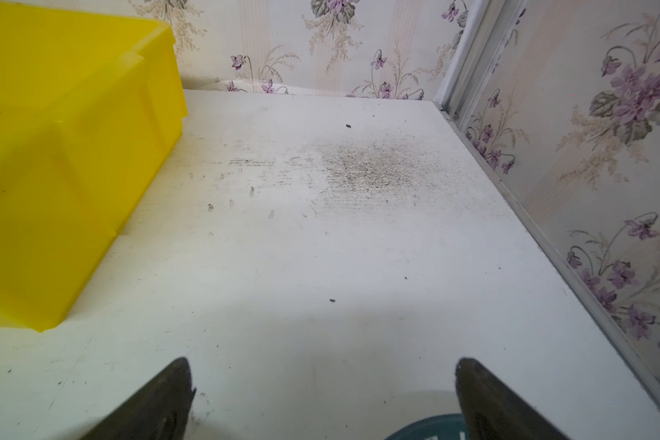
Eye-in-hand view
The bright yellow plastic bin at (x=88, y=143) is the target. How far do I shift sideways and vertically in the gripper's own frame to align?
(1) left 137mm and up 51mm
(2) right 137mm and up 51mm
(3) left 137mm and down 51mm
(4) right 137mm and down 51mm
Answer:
(1)
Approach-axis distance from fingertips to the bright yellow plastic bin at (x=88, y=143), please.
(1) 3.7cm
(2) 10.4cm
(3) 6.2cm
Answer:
(2)
